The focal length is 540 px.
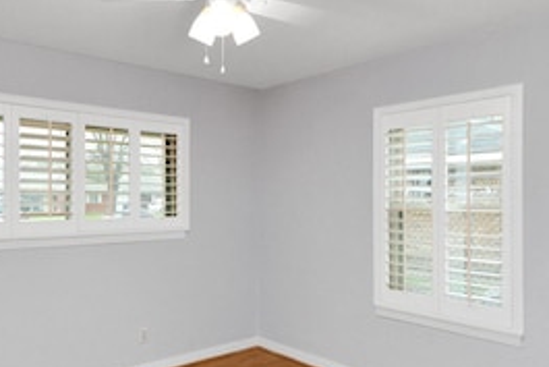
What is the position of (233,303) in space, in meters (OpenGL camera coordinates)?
(-0.40, -1.08, -4.85)

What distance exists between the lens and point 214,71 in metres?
4.41

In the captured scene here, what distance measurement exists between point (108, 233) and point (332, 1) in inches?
90.9

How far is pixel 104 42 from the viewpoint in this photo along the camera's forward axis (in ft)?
11.7

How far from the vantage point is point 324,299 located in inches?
176

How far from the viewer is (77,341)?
380 cm

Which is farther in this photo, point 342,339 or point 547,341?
point 342,339

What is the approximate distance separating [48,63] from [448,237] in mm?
2951

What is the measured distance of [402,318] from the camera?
12.7 feet

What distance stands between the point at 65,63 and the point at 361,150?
228 cm

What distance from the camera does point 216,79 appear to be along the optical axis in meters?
4.68

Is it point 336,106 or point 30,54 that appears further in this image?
point 336,106

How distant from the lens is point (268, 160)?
499cm

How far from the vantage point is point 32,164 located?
3559 mm

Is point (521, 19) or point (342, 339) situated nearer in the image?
point (521, 19)

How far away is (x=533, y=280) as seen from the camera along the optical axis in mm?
3244

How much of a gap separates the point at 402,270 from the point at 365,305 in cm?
46

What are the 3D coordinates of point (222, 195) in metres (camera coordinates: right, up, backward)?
(-0.48, -0.11, -4.80)

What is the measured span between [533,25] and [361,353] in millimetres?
2521

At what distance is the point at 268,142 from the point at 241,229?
2.75 ft

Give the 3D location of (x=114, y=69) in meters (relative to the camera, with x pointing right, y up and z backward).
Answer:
(-1.23, 0.87, -4.04)
